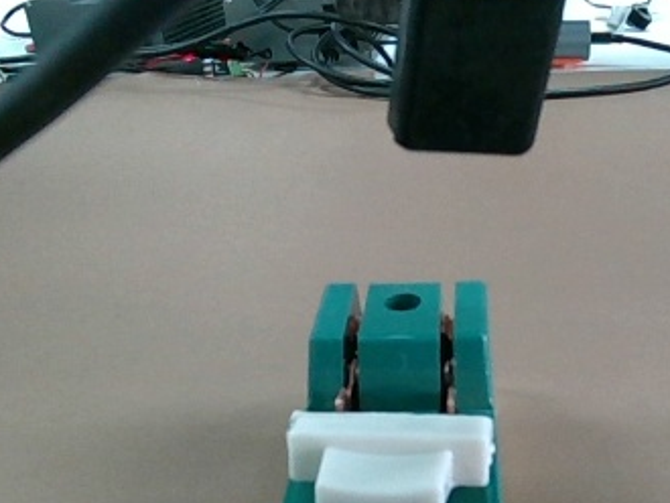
Q1. Work out whether the white sliding block at pixel [388, 461] or point [157, 473] is the more distant one.
[A] point [157, 473]
[B] the white sliding block at pixel [388, 461]
A1. A

Q2. What depth does the camera see point [539, 234] at?
[A] 0.331 meters
[B] 0.210 meters
A2. A

Q3. the depth at point [409, 189]?
[A] 0.227 meters
[B] 0.393 meters
A3. B

Q4. Depth of point [435, 145] from the viewer?
[A] 0.092 meters
[B] 0.297 meters
[C] 0.051 meters
[D] 0.165 meters
A4. D

